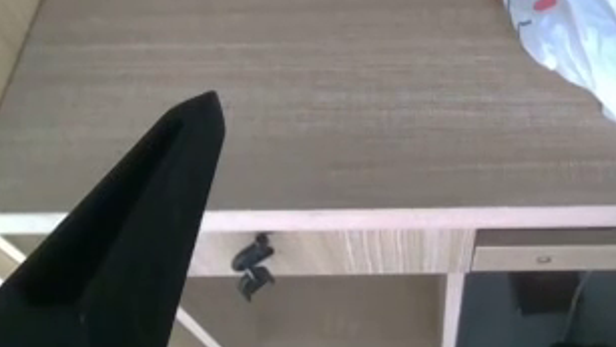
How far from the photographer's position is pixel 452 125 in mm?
425

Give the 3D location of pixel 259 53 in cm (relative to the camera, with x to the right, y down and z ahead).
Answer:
(-3.2, -8.5, 47.6)

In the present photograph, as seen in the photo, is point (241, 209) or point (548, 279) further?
point (548, 279)

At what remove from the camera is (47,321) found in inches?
3.30

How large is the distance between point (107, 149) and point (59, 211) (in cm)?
4.8

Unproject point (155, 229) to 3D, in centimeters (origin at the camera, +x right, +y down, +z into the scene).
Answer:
(-2.2, 0.8, 10.3)

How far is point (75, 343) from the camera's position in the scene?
0.084 m

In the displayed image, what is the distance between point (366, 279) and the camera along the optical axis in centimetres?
101.4

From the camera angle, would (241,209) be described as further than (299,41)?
No

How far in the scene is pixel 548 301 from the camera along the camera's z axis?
106.3 centimetres

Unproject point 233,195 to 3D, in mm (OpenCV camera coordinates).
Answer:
(-44, 14, 420)

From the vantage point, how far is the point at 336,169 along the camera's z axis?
42.0 centimetres

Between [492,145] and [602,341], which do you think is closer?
[492,145]

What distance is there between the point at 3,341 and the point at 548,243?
1.484ft

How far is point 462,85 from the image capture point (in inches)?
17.33

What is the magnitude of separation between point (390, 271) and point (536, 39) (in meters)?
0.217

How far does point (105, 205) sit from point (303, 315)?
0.925 metres

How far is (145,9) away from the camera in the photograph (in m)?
0.512

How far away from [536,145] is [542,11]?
0.300 ft

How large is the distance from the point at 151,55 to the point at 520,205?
27.7cm

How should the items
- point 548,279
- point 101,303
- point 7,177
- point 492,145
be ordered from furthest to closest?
point 548,279 → point 7,177 → point 492,145 → point 101,303

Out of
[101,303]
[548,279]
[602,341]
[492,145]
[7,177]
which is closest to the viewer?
[101,303]

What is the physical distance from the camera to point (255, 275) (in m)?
0.478
